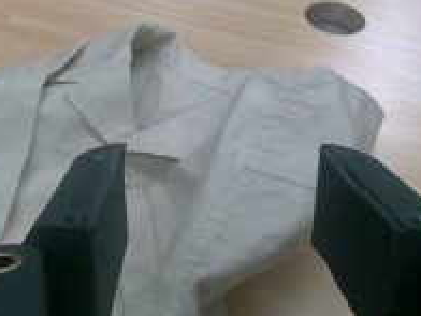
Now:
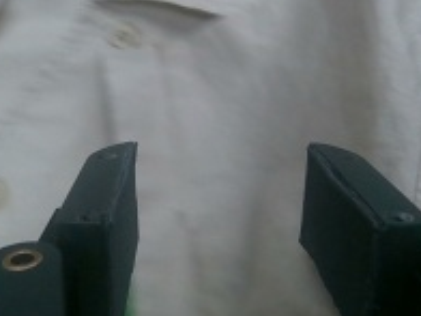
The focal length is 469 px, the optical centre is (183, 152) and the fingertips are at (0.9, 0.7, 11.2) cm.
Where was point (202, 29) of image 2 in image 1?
[170, 170]
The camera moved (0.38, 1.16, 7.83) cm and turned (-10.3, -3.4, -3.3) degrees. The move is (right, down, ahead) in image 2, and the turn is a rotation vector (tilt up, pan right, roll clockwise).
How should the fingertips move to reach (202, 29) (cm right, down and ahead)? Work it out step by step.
In image 1: (170, 170)
Lens distortion: small
With the camera's turn undone = (170, 170) rotated by (10.3, 3.4, 3.3) degrees = (199, 85)
Shift in y = 85 - 29 = 56 px
Pixels from centre = 85 - 152 = -67 px
Depth = (focal length * move down - pixels from centre * move ahead) / shift = (469 * 1.16 - (-67) * 7.83) / 56 = (544.04 - (-524.61)) / 56 = 1068.65 / 56 = 19.1 cm
Right of the camera = (x - centre x) * depth / focal length = (202 - 183) * 19.1 / 469 = 0.8 cm
Down from the camera = (y - centre y) * depth / focal length = (29 - 152) * 19.1 / 469 = -5.0 cm
Offset = (right, down, depth) - fingertips = (0.8, -5.0, 19.1) - (0.9, 0.7, 11.2) = (-0.1, -5.7, 7.9) cm
Is that point where the fingertips would close? no
